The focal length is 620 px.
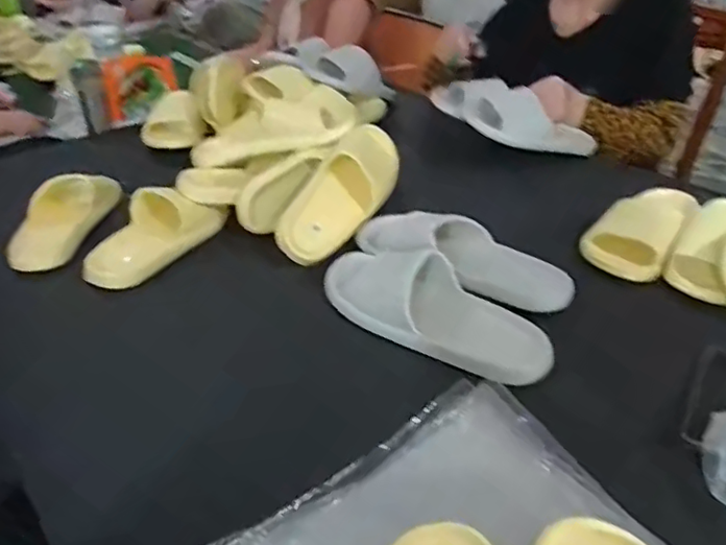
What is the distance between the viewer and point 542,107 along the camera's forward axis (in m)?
1.080

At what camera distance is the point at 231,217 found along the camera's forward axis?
0.903 m

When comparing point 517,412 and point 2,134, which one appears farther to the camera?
point 2,134

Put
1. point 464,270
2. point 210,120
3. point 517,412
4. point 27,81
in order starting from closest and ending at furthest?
point 517,412, point 464,270, point 210,120, point 27,81

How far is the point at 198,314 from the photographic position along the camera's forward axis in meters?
0.838

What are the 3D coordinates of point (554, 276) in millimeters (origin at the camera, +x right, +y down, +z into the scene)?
(231, 4, 749)

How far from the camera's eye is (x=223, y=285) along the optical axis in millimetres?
852

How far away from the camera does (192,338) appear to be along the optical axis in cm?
82.9

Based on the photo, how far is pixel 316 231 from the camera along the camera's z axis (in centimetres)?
84.1

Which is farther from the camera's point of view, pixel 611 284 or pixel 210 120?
pixel 210 120

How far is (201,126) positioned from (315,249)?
483 mm

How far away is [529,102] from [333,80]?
0.391 m

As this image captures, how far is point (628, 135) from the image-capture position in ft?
3.750

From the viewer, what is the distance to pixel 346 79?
1229 mm

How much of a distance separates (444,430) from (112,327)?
0.480 m

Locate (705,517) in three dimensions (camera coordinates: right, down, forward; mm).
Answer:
(272, 194, 492)

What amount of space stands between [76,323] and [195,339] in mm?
151

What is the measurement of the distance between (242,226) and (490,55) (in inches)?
37.00

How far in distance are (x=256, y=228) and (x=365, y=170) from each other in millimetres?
178

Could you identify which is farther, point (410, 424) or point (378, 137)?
point (378, 137)

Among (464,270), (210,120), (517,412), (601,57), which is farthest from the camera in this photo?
(601,57)

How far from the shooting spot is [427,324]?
2.350ft

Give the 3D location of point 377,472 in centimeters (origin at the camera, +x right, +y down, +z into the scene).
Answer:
(1.2, 17.0, 52.7)
